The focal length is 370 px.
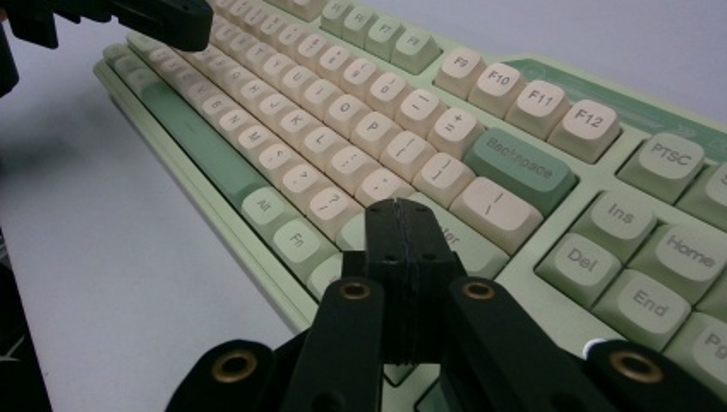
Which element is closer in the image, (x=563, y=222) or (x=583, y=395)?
(x=583, y=395)

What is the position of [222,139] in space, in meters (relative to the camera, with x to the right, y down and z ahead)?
(-0.068, -0.032, 0.181)

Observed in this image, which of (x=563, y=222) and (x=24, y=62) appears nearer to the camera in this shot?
(x=563, y=222)

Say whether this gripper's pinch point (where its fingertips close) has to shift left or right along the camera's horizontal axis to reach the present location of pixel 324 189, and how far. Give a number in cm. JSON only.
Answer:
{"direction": "left", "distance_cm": 2.4}

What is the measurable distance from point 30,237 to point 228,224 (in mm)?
142

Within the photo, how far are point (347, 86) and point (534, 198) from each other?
3.91 inches

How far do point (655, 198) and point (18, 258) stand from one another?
0.974 feet

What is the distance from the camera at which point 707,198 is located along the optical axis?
4.35 inches

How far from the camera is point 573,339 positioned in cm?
10.7

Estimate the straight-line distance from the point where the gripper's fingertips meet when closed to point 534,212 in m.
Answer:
0.050

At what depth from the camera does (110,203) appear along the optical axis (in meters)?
0.211

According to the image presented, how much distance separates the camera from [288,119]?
17.4 centimetres

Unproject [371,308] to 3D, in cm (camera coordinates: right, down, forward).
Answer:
(0.1, 1.8, 6.5)

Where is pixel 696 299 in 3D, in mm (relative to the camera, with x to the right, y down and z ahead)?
(92, 26, 102)

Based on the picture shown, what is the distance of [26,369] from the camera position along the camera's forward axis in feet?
0.889

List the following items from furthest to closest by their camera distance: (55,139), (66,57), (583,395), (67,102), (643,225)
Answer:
(66,57) → (67,102) → (55,139) → (643,225) → (583,395)

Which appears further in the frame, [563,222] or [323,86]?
[323,86]

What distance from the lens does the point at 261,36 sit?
0.714 ft

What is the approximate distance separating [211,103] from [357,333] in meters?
0.172

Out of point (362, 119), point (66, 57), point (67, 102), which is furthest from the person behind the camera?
point (66, 57)

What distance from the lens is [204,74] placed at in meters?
0.217

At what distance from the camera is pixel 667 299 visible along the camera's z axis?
3.98 inches

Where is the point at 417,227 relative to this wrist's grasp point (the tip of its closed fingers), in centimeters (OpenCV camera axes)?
(0.4, -0.2, -2.7)

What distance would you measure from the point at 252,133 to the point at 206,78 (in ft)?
0.224

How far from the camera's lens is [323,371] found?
50 mm

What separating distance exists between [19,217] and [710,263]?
1.055 ft

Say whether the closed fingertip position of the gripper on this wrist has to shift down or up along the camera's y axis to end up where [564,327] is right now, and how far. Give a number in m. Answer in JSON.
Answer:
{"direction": "down", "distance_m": 0.029}
